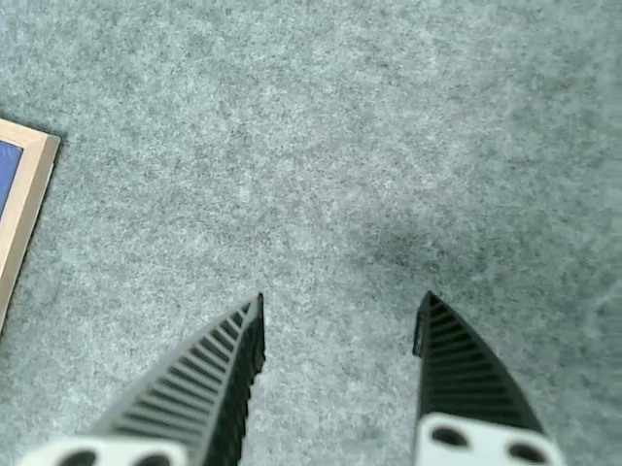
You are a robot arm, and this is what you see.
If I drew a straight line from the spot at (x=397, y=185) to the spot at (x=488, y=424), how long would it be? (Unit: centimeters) 10.5
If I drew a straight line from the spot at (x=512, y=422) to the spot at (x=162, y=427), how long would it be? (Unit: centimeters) 6.1
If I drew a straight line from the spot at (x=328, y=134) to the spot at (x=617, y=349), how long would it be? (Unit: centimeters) 13.6
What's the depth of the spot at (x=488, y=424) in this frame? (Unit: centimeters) 7.6
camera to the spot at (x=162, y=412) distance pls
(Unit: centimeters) 8.1
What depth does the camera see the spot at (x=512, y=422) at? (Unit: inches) 3.0
